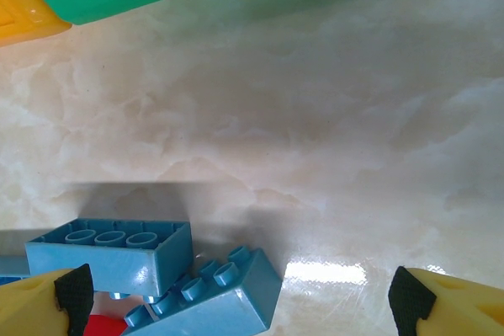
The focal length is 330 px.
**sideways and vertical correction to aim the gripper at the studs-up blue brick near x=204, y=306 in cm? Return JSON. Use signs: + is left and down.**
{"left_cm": 1.2, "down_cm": 2.8}

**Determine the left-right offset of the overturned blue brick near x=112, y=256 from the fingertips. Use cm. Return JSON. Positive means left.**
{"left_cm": 4.9}

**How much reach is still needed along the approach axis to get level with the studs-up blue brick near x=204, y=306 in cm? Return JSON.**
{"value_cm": 1.7}

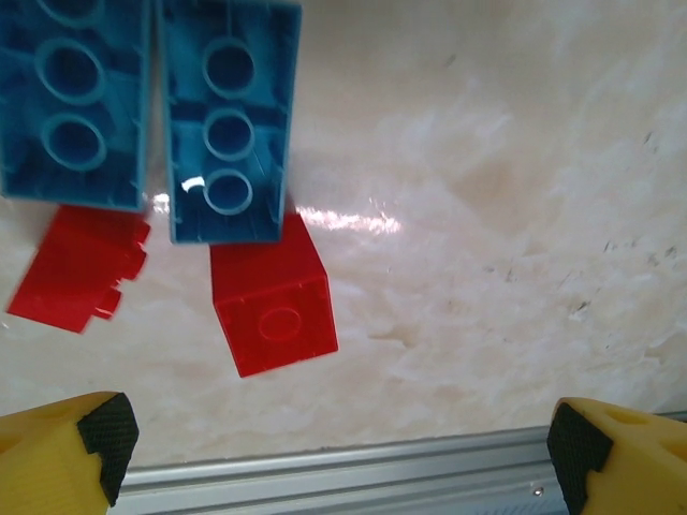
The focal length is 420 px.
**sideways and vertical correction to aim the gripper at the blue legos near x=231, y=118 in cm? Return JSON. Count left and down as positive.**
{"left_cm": 2.8, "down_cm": -5.7}

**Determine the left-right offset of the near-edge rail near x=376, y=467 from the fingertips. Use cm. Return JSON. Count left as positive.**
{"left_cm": -2.2}

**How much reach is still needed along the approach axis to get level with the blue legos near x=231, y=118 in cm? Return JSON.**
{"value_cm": 4.3}

